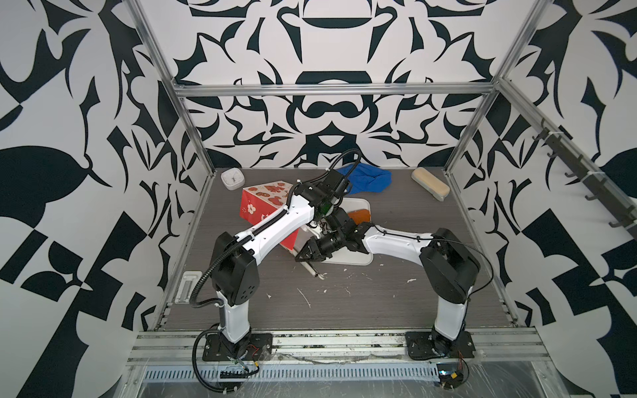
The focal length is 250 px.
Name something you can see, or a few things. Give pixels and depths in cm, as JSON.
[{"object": "beige sponge block", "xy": [440, 190], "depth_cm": 111.4}, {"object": "white square analog clock", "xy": [233, 179], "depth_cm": 114.3}, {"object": "green circuit board", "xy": [450, 375], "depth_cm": 71.2}]
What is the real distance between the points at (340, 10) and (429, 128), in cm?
60.3
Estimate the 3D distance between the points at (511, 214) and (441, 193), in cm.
27.6
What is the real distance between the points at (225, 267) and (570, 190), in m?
0.889
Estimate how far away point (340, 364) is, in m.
0.722
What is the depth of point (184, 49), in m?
0.856
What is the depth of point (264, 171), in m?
1.210
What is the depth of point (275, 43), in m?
0.842
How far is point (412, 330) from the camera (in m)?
0.784
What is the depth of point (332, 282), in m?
0.878
